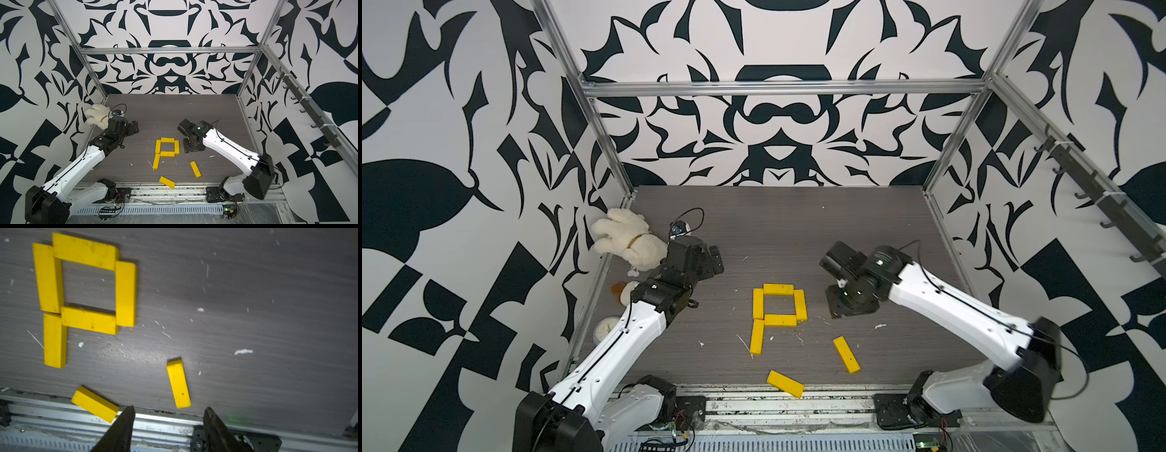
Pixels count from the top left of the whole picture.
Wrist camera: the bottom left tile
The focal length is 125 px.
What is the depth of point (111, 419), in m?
0.259
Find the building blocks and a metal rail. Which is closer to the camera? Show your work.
Building blocks: pixel (88, 321), depth ≈ 21.2 cm
Metal rail: pixel (58, 410), depth ≈ 27.9 cm
Compare the depths: 21.2 < 27.9
Closer to the camera: building blocks
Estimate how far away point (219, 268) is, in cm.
19.8
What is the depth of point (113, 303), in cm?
21.7
